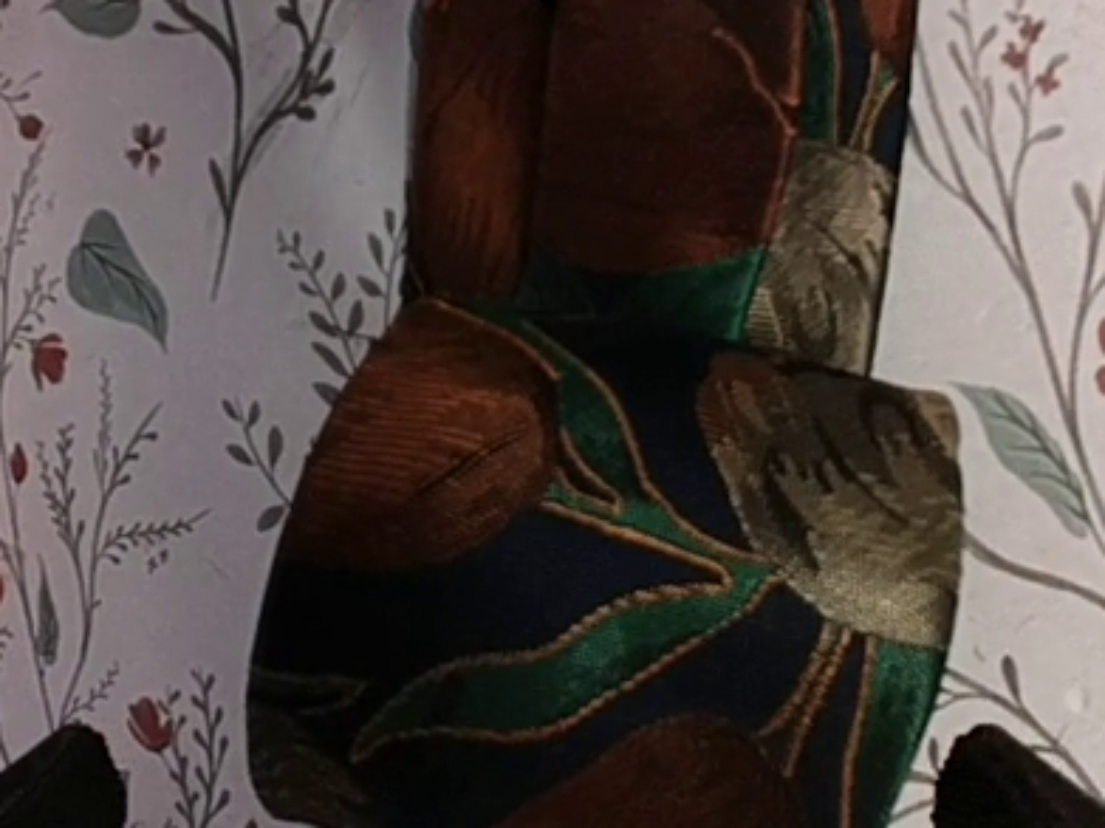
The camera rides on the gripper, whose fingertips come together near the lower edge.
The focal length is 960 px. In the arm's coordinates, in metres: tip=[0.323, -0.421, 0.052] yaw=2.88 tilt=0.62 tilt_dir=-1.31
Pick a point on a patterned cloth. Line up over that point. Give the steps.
Patterned cloth: pixel (606, 628)
Going straight down, the gripper lands at: (529, 793)
Offset right in the image ≈ 0.012 m
Offset up in the image ≈ 0.023 m
Image right, in the arm's axes = (cos(yaw), sin(yaw)) = (cos(2.88), sin(2.88)) = (-0.966, 0.259)
Image up, in the arm's axes = (-sin(yaw), cos(yaw)) = (-0.259, -0.966)
Move = offset right × image right + offset up × image up = 0.012 × (-0.966, 0.259) + 0.023 × (-0.259, -0.966) = (-0.018, -0.019) m
Goal = tip + move = (0.323, -0.421) + (-0.018, -0.019) = (0.305, -0.440) m
Length of the move = √((-0.018)² + (-0.019)²) = 0.026 m
Lined up to begin with (within 0.02 m)? 0.026 ≥ 0.02, so no
